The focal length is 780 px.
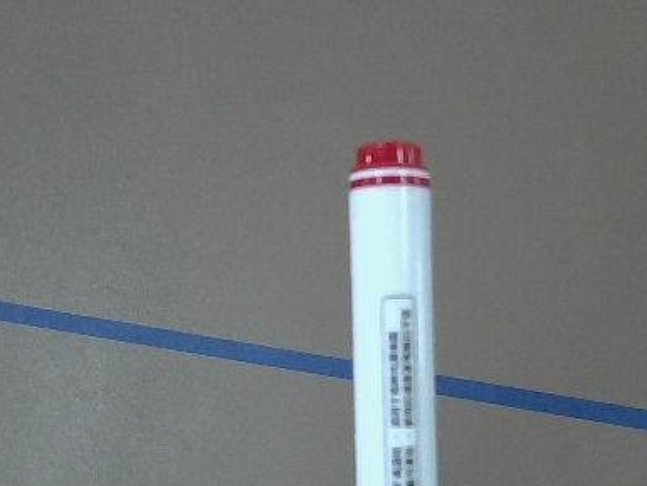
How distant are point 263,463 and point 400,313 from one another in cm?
29.8

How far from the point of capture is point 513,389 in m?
0.371

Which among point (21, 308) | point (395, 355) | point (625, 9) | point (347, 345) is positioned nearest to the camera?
point (395, 355)

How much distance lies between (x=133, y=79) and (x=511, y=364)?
0.225 metres

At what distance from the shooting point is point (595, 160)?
13.57 inches

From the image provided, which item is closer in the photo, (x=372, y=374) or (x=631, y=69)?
(x=372, y=374)

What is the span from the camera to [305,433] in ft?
1.294

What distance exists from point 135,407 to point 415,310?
1.027ft

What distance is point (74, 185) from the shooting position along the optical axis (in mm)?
390

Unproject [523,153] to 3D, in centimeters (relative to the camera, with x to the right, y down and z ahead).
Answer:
(9.0, -4.0, 35.0)

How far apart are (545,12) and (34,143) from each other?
0.248 meters

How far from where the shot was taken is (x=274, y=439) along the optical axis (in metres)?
0.398

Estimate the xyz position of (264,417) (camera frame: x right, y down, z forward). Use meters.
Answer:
(-0.030, 0.089, 0.397)

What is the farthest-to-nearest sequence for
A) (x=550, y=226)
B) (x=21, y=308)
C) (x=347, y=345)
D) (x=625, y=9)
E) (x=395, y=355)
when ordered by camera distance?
(x=21, y=308), (x=347, y=345), (x=550, y=226), (x=625, y=9), (x=395, y=355)

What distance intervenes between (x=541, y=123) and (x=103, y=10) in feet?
0.683

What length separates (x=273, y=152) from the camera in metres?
0.369

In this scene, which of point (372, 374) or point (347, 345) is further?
point (347, 345)

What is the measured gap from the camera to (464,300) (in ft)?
1.205

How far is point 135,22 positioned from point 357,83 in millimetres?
108

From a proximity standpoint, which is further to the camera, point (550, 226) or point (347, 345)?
point (347, 345)

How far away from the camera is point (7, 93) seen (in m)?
0.386

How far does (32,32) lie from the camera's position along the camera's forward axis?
37.8 cm

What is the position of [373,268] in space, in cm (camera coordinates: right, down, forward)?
(0.8, 0.4, 12.7)
